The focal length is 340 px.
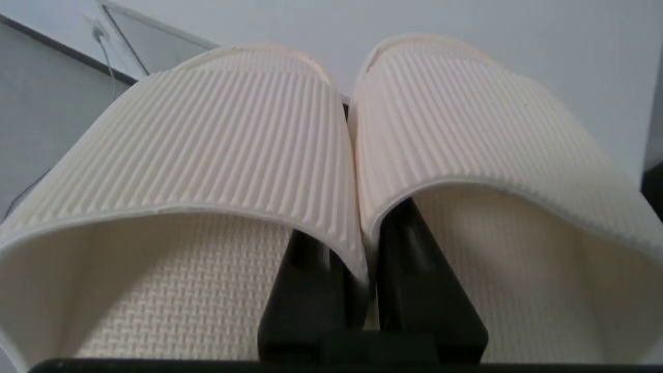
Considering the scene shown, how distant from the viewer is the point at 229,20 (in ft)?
1.34

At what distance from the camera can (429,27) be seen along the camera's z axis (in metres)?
0.39

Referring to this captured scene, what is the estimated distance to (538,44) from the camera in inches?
15.82
